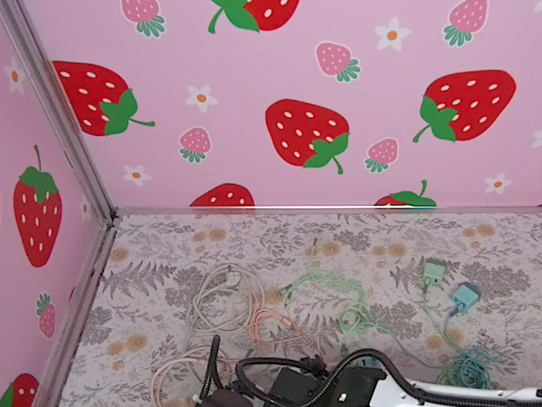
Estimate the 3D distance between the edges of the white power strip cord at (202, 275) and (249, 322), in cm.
14.6
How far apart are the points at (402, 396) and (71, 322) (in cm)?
82.5
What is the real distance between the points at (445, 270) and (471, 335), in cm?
15.5
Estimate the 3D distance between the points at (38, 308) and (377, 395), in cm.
74.0
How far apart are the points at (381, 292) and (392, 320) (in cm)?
7.1
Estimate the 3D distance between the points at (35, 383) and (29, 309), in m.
0.14
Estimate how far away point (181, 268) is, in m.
1.14
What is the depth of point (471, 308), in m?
1.06
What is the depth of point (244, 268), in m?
1.13
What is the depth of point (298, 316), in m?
1.06
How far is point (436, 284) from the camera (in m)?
1.11
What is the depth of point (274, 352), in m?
1.01
